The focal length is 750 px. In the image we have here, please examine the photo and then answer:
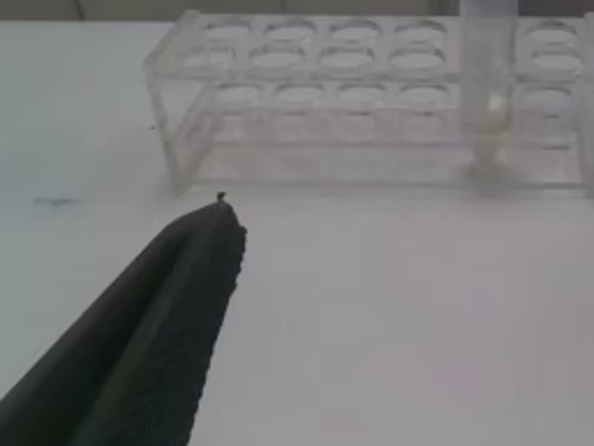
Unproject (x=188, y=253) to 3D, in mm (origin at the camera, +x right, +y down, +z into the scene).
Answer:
(-14, 4, 111)

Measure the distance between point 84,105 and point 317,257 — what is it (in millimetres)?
242

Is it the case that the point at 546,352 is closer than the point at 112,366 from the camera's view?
No

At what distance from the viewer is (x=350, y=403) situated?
0.297m

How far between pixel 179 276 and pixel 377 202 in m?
0.308

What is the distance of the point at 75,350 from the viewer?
0.093 meters

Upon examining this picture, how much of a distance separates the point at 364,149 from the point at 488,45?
0.099 meters

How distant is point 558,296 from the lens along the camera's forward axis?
328 mm

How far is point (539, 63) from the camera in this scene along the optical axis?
403 mm

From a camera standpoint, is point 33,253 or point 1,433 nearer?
point 1,433

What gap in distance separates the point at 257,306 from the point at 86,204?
5.42 inches

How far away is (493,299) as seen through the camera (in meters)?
0.333

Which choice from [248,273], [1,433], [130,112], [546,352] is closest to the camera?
[1,433]

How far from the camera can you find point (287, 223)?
40.2cm

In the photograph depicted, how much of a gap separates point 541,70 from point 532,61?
0.78 inches

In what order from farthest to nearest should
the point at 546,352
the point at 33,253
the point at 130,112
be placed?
the point at 130,112 → the point at 33,253 → the point at 546,352

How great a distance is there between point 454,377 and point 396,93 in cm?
16.2

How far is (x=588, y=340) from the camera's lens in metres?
0.303

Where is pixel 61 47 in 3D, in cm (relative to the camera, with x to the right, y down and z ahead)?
(-17.2, -13.2, 63.0)

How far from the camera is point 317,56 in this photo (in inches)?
16.30

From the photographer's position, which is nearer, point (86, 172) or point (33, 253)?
point (33, 253)

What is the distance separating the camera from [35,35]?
2.151 ft

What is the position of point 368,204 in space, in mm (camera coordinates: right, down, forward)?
(40, -10, 406)
